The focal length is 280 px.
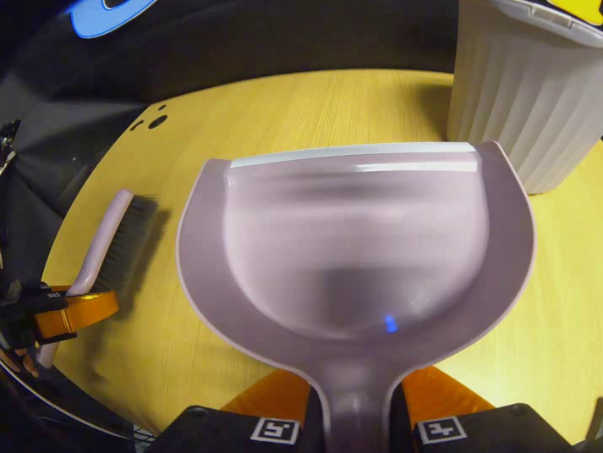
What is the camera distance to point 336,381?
102 mm

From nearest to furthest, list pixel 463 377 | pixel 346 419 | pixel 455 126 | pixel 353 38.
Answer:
1. pixel 346 419
2. pixel 463 377
3. pixel 455 126
4. pixel 353 38

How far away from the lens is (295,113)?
29.8 centimetres

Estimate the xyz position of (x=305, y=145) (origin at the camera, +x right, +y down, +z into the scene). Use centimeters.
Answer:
(0.2, -9.3, 26.3)

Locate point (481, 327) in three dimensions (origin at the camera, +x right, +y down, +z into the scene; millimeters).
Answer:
(81, 53, 96)

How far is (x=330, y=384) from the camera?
100 millimetres

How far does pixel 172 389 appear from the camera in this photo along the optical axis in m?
0.16

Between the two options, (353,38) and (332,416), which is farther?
(353,38)

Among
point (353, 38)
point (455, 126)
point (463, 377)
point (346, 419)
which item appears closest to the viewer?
point (346, 419)

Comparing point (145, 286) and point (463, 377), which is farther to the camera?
point (145, 286)

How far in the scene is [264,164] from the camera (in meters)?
0.18

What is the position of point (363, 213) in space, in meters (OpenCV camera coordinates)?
(0.039, -0.009, 0.169)

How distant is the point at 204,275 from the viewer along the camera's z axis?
151 millimetres

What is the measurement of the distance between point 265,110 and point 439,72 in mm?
267

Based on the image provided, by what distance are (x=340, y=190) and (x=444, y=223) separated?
71 mm

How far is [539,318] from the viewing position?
0.13 meters

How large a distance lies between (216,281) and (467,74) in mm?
241

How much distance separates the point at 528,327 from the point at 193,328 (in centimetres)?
25.0

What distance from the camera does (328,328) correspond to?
148 mm

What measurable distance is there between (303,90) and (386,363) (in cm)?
36.1

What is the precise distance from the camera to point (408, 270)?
14.9 cm

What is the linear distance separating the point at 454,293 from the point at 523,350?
0.273 ft
